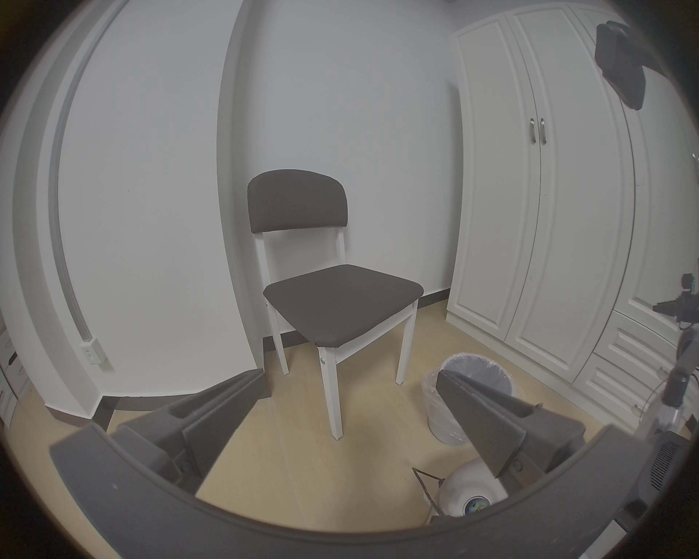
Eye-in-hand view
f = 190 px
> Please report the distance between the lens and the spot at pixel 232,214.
58cm
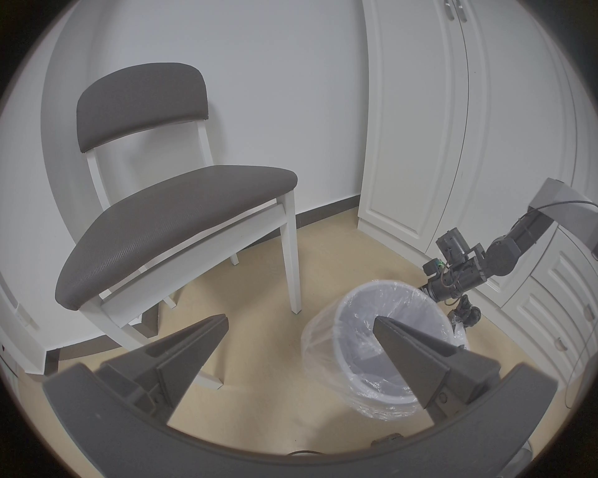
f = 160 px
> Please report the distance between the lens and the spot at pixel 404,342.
6cm
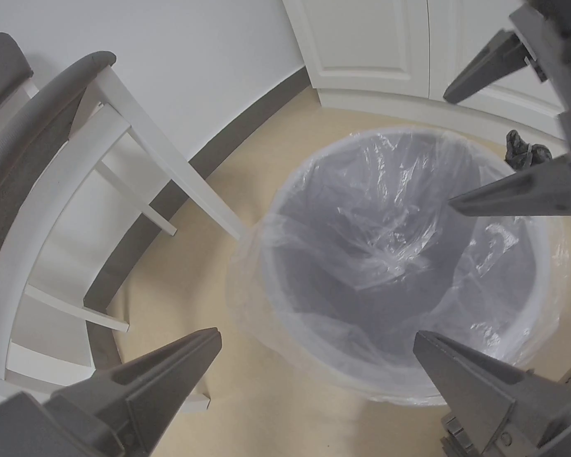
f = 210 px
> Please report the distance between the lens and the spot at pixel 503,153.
35cm
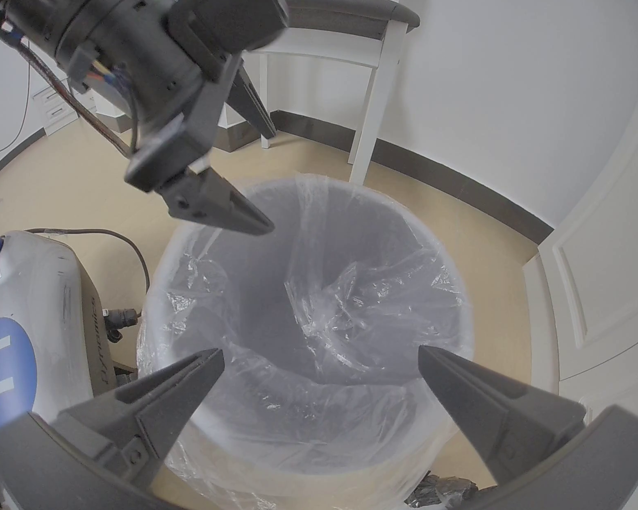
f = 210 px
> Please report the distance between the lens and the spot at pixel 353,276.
24cm
